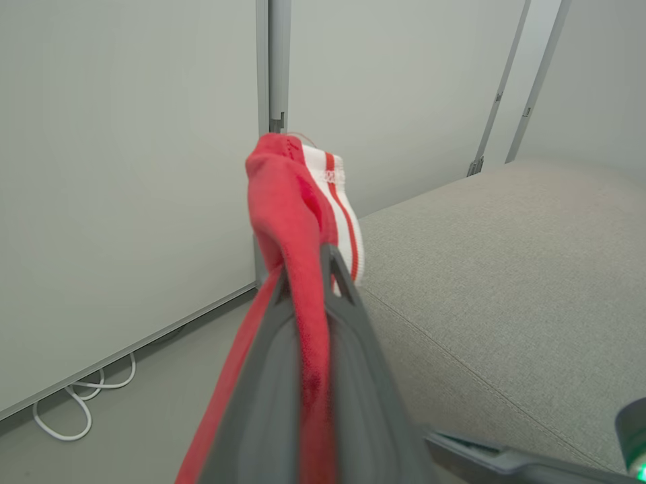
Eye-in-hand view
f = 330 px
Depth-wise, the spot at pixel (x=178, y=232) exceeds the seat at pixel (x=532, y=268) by 14.9cm.
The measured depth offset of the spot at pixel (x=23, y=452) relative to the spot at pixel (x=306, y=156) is 44.7cm.
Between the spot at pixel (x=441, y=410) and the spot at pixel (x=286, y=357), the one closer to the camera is the spot at pixel (x=286, y=357).
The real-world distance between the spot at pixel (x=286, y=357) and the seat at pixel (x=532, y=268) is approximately 54.1cm.
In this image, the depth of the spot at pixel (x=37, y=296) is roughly 51.7cm.
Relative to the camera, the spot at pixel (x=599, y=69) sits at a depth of 101.8cm.
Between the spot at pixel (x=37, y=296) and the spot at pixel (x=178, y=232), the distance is 24.2cm.
